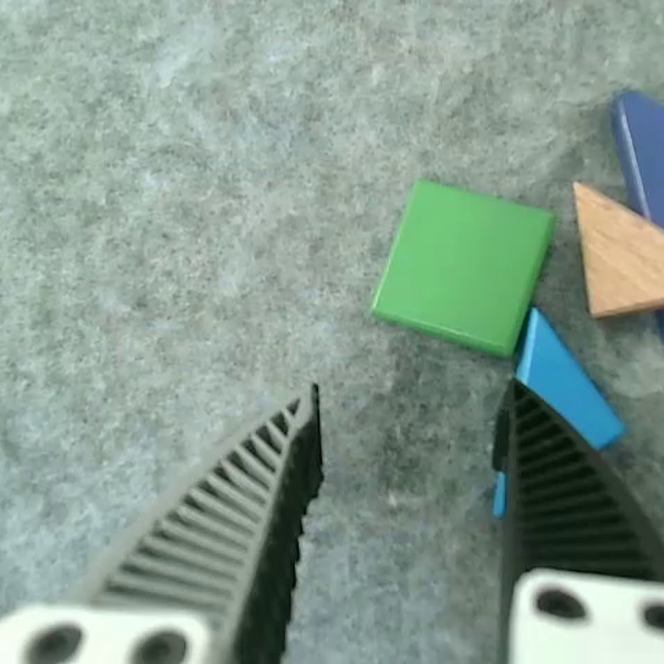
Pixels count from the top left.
A mislabeled point sits on the green square although it was supposed to mark the wooden triangle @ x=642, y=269. Is the mistake an offset to the right or left?
left
Splitting the image with a vertical line between the wooden triangle and the green square, is the green square in the left or right part?
left
